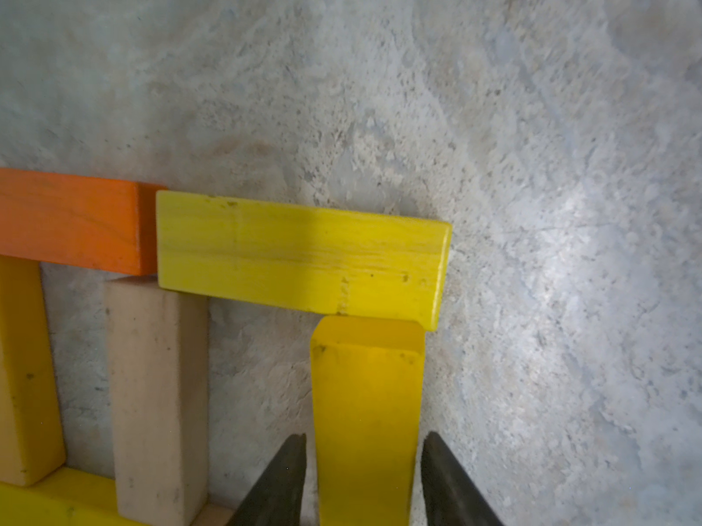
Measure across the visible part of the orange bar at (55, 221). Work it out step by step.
Real size ≈ 2.7 cm
Edge pixels: (51, 262), (61, 174)
Apparent size = √((61 − 51)² + (262 − 174)²) = 89 px
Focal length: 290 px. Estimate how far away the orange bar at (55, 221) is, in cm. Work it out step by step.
Depth = focal length × real size ÷ apparent size = 290 × 2.7 ÷ 89 = 8.8 cm
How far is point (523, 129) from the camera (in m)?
0.083
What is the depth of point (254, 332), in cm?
10.5
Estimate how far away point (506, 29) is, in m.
0.080
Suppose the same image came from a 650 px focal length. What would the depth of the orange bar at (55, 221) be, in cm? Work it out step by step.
Depth = focal length × real size ÷ apparent size = 650 × 2.7 ÷ 89 = 19.7 cm
